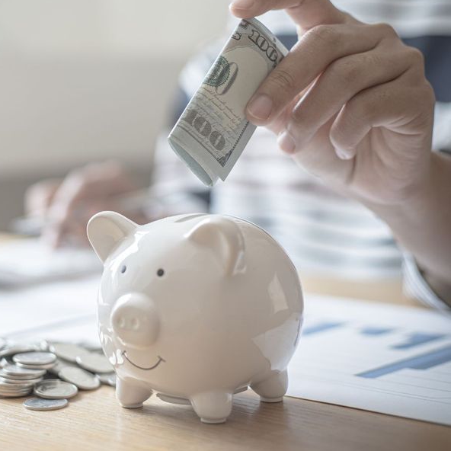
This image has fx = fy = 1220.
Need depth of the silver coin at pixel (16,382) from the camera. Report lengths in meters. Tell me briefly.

Around 0.509 metres.

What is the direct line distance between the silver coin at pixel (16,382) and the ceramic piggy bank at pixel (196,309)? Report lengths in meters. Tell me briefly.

~0.092 metres

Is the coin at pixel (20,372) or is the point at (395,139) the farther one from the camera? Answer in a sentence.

I think the point at (395,139).

